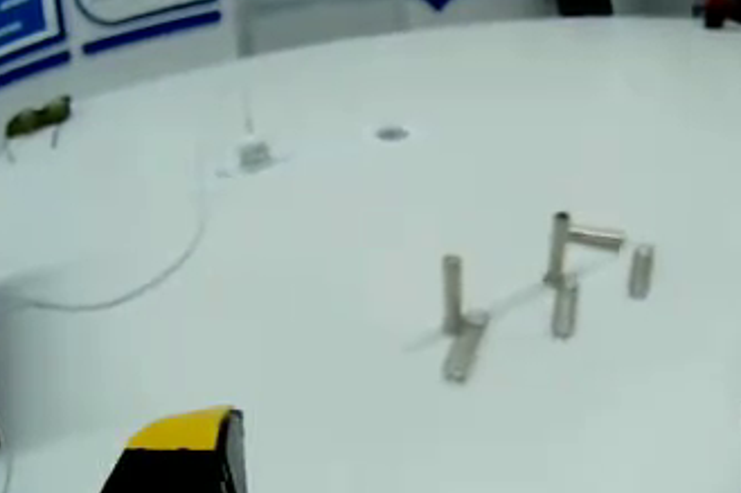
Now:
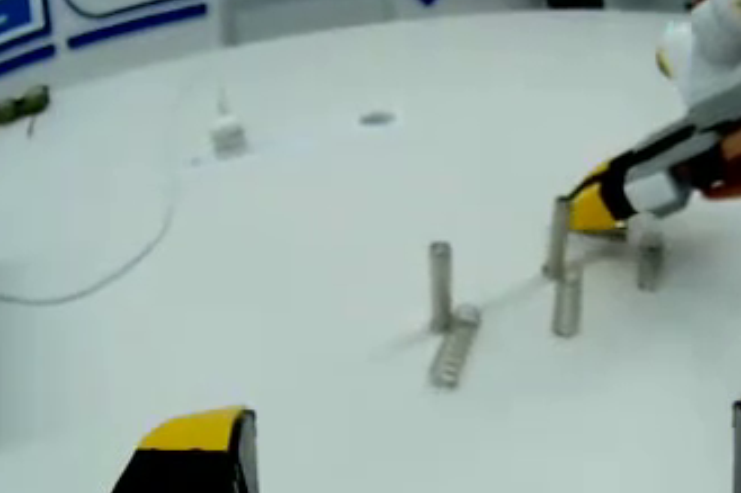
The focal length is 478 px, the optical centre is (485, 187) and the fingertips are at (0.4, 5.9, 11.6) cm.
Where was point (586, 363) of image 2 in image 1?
[589, 363]
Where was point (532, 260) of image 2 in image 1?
[535, 267]
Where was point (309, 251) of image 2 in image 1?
[331, 261]
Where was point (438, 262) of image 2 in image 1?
[450, 272]
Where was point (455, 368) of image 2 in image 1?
[465, 368]
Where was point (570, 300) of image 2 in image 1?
[569, 306]
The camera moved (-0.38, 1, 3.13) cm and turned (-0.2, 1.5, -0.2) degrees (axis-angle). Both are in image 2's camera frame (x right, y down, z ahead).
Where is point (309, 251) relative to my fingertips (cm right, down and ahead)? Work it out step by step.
Same point in image 1: (331, 261)
Lens distortion: small
Corrected for the turn = (331, 261) rotated by (0.2, -1.5, 0.2) degrees = (317, 259)
Parallax in x = 317 − 309 = 8 px, too small to triangulate
Depth ≈ 32.8 cm
Right of the camera ≈ -12.8 cm
Down from the camera ≈ 4.6 cm
From the fingertips = (right, down, depth) − fingertips = (-12.8, 4.6, 32.8) − (0.4, 5.9, 11.6) = (-13.2, -1.3, 21.2) cm
Is that point where the fingertips would close? no
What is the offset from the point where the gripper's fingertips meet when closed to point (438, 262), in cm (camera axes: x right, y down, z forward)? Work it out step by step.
Same point in image 1: (450, 272)
Lens distortion: small
Corrected for the turn = (450, 272) rotated by (0.2, -1.5, 0.2) degrees = (437, 270)
Parallax in y = 270 − 262 = 8 px, too small to triangulate
Depth ≈ 24.4 cm
Right of the camera = (x − centre x) × depth ÷ focal length = (438 − 485) × 24.4 ÷ 478 = -2.4 cm
Down from the camera = (y − centre y) × depth ÷ focal length = (262 − 187) × 24.4 ÷ 478 = 3.8 cm
From the fingertips = (right, down, depth) − fingertips = (-2.4, 3.8, 24.4) − (0.4, 5.9, 11.6) = (-2.8, -2.1, 12.8) cm
Is that point where the fingertips would close? no
